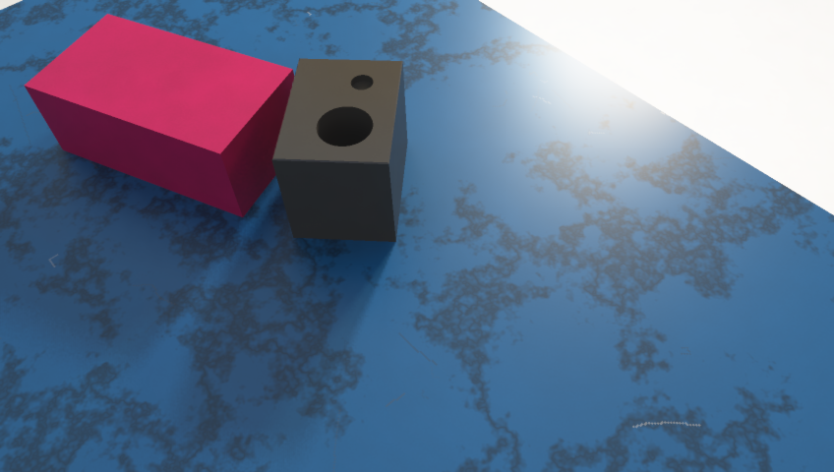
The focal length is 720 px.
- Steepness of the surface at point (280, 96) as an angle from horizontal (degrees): 90°
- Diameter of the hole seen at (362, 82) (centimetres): 1 cm
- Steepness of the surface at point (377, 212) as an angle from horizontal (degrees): 90°
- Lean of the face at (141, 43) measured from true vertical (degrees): 90°
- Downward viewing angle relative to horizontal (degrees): 53°
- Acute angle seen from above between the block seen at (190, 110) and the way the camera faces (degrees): 62°
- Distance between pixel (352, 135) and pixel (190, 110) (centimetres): 7 cm
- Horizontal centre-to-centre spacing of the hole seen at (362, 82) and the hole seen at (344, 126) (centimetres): 3 cm
